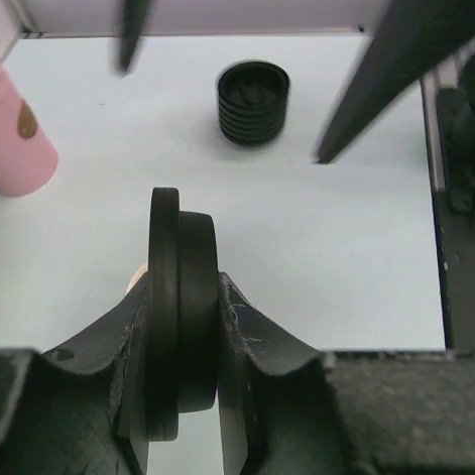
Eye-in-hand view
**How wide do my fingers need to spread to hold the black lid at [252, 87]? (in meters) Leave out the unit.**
0.082

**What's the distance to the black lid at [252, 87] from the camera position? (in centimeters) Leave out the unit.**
49.7

